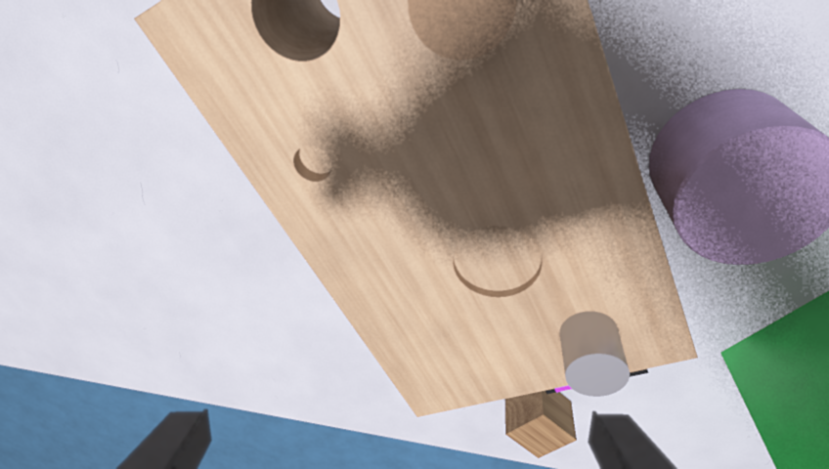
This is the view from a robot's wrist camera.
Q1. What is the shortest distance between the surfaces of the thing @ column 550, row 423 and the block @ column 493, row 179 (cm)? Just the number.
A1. 6.3

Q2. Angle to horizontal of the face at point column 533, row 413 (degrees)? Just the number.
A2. 89

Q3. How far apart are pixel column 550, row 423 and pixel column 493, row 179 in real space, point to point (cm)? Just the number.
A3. 19.1

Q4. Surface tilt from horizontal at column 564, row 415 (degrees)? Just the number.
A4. 90

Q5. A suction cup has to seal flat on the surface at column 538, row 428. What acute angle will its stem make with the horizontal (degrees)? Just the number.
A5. 90

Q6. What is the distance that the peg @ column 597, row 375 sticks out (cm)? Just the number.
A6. 2.4

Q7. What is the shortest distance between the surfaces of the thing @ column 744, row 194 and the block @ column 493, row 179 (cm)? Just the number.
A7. 0.8

